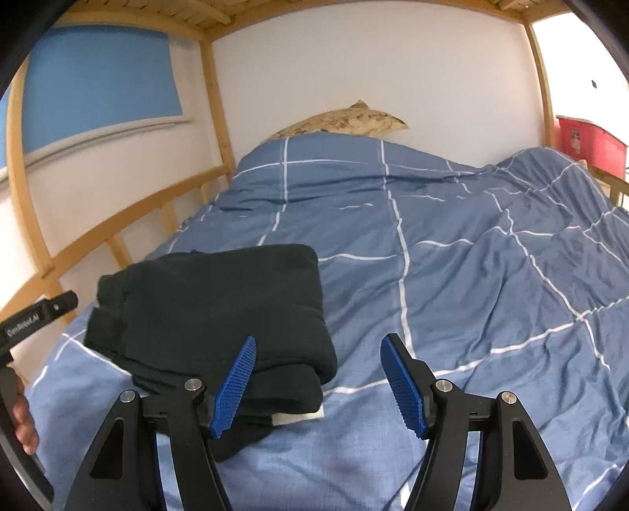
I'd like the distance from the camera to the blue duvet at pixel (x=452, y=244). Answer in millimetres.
Roughly 427 mm from the viewpoint.
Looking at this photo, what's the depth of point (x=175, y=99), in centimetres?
Depth: 80.6 cm.
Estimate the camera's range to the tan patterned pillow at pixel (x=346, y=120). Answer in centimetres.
Close to 75.4 cm.
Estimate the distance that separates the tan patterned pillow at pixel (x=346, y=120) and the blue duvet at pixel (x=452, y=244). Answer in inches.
About 24.1 in.
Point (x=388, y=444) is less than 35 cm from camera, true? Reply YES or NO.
YES
